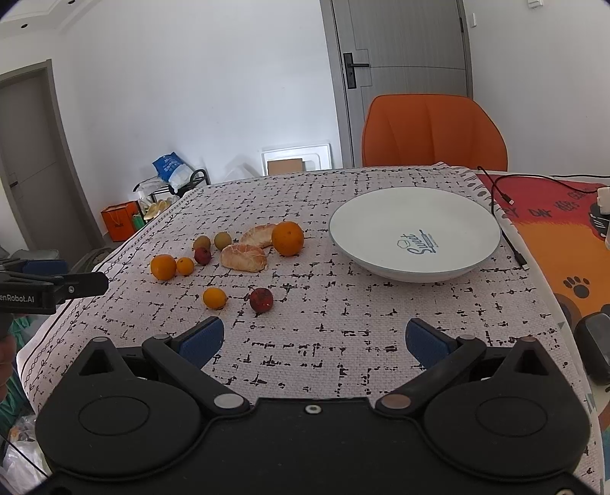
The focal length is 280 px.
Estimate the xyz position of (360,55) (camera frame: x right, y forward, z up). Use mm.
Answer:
(280, 1369, 1152)

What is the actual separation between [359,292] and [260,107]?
172.2 cm

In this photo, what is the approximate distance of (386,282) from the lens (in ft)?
0.943

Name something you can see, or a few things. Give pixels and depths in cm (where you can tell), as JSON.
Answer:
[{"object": "black cable", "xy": [519, 257]}, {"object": "dark red fruit", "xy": [261, 300], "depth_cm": 27.0}, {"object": "orange mat", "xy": [564, 243]}, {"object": "plate", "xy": [366, 213], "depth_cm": 37.5}]

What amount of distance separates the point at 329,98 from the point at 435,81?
666 millimetres

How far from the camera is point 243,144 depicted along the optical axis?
180.7 centimetres

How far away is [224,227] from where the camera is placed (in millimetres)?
439

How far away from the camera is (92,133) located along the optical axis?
1.821 meters

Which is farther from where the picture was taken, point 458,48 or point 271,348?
point 458,48

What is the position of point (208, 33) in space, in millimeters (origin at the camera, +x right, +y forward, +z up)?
(-692, 1373, 1441)

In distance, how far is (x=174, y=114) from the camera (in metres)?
1.722

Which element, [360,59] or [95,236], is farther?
[95,236]

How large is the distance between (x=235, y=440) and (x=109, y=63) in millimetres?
2673

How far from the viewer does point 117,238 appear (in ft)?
7.293

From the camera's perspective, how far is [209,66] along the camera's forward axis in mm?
1510

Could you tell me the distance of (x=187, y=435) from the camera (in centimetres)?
4.2

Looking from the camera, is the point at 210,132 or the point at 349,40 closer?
the point at 349,40

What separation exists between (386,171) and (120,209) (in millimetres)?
2347
